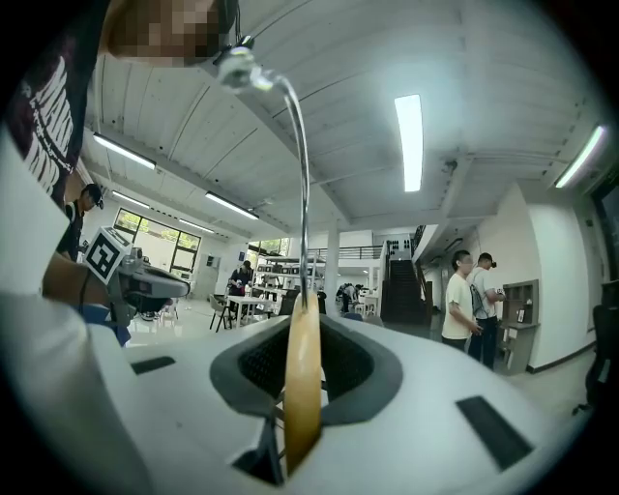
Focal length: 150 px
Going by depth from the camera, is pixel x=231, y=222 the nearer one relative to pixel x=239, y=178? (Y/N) N
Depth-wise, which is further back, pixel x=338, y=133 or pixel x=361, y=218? pixel x=361, y=218
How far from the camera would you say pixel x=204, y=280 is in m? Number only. 4.98
